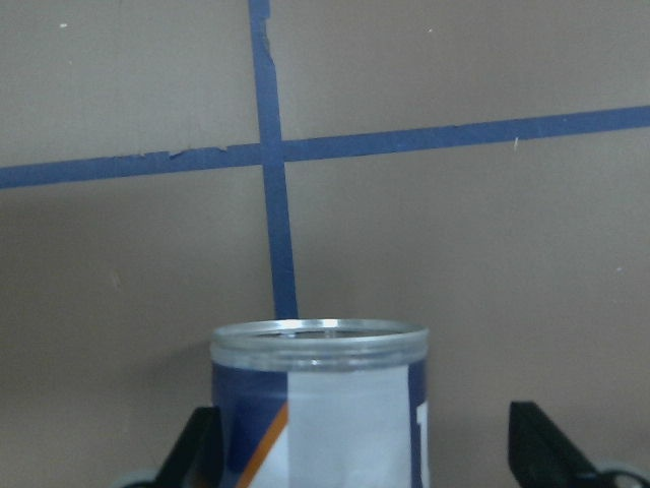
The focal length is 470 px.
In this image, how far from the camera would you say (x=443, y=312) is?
205 mm

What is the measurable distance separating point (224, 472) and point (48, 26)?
8.17 inches

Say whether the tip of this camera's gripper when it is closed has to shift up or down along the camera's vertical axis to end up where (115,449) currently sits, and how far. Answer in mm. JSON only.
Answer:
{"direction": "down", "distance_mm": 29}

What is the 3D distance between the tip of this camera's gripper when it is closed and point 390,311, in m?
0.055

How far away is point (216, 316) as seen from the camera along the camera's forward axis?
204 millimetres

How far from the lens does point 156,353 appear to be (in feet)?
0.665

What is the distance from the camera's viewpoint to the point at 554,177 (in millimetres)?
210

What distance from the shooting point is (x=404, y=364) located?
0.162 metres

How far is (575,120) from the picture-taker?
0.698 feet

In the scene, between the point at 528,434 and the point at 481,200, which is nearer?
the point at 528,434

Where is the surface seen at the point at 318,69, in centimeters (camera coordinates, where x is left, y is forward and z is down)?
(0.4, 21.4, -8.0)

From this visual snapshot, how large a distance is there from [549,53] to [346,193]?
4.49 inches

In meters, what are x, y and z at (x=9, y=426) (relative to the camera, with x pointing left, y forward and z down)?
(0.135, 0.199, 0.077)

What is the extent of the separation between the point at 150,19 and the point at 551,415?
25.0cm

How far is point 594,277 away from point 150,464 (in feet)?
0.681

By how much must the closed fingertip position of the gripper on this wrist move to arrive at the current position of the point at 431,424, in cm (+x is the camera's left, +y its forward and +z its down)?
(-3.2, 4.1, 1.8)

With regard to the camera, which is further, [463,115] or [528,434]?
[463,115]

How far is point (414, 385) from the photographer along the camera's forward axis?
0.174 meters

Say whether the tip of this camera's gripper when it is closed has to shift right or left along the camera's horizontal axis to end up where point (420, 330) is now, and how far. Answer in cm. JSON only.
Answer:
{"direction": "right", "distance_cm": 2.8}

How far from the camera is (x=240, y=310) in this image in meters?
0.204

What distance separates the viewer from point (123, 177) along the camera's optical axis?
0.685ft

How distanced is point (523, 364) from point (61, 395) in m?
0.199

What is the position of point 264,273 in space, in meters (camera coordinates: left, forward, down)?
(0.027, 0.206, 0.012)

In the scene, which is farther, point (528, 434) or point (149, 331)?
point (149, 331)

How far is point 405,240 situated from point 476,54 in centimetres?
9.2
